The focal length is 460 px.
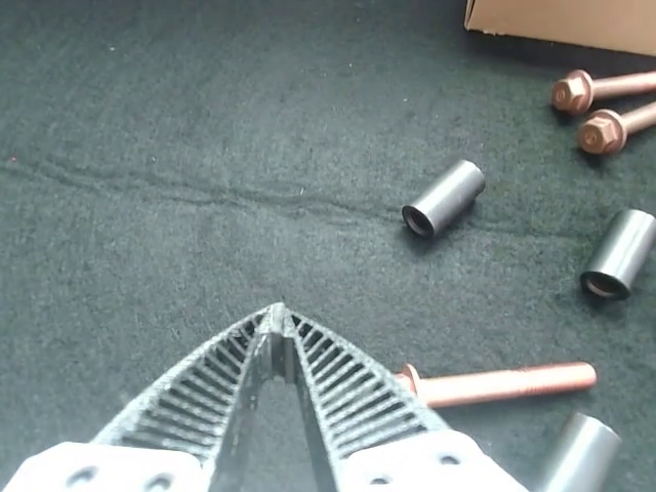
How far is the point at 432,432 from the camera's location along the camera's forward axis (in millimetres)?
84

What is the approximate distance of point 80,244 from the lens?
232 mm

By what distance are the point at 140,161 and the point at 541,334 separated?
220 millimetres

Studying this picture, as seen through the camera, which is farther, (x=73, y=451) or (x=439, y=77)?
(x=439, y=77)

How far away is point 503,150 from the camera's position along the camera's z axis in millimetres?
238

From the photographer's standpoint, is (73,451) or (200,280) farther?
(200,280)

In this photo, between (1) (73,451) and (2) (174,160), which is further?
(2) (174,160)

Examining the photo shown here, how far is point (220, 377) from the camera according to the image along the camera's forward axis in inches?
3.90

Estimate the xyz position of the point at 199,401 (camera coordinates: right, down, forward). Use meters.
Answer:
(-0.025, 0.030, 0.091)

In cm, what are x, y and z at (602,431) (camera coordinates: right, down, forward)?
(9.1, 6.0, 15.3)

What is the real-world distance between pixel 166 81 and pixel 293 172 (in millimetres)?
121

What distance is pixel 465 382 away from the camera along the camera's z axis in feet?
0.56

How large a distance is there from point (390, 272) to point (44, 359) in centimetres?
15.3

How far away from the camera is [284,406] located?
0.18 meters

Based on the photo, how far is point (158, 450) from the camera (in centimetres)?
7.8

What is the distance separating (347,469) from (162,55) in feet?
1.02

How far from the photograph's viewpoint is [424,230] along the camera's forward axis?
0.21m

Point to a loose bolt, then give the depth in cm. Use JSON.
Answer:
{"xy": [502, 382], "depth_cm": 16.9}
